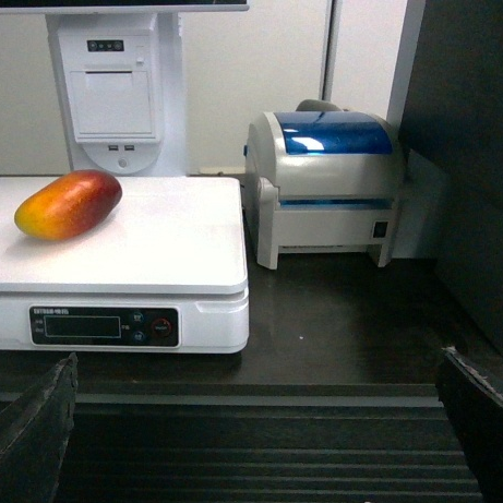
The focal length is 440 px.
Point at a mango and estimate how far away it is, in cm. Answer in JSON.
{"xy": [78, 201], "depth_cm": 42.9}
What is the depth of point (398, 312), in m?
0.487
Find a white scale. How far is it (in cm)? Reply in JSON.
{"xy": [148, 304], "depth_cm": 38.0}
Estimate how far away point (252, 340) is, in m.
0.446
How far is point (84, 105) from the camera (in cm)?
60.8
